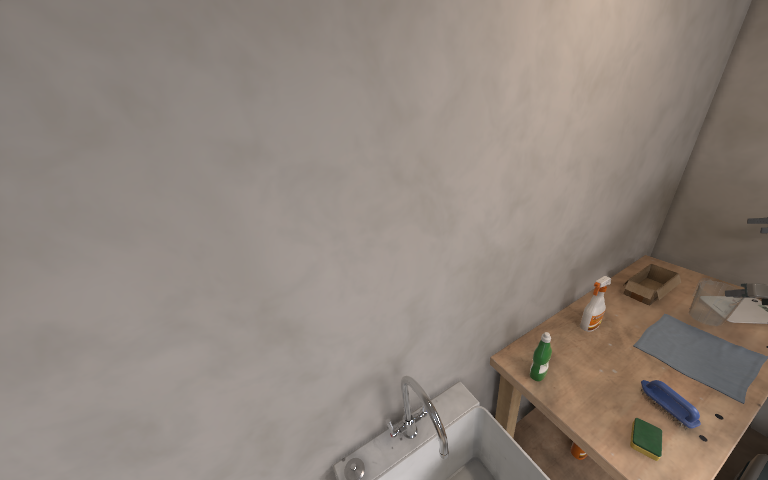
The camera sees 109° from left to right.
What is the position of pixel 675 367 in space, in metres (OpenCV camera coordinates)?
(1.111, 0.486, 1.059)

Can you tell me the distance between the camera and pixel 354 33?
1.620ft

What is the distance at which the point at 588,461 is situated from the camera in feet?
4.427

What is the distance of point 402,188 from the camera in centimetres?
66.4

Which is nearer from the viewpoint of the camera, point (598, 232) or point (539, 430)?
point (598, 232)

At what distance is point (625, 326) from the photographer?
1.253m

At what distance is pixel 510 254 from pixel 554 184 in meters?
0.282

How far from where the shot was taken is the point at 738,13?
114.5 centimetres

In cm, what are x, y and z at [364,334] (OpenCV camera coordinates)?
(-5.5, 26.7, 78.3)

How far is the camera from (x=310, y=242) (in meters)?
0.601

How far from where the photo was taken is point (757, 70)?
1200 millimetres

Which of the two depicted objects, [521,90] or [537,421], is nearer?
[521,90]

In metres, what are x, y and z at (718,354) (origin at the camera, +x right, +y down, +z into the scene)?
(1.307, 0.447, 1.085)

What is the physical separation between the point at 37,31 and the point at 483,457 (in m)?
1.607

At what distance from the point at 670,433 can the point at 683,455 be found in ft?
0.201

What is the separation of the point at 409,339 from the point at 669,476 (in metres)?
0.821

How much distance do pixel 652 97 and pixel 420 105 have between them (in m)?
1.080

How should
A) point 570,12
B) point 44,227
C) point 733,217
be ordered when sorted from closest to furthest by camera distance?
point 44,227 → point 570,12 → point 733,217

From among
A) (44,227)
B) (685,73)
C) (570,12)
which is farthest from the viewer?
(685,73)

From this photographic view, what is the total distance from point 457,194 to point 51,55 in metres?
0.746

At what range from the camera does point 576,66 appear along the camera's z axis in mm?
798

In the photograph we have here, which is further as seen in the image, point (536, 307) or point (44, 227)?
point (536, 307)

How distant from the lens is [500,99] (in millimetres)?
708
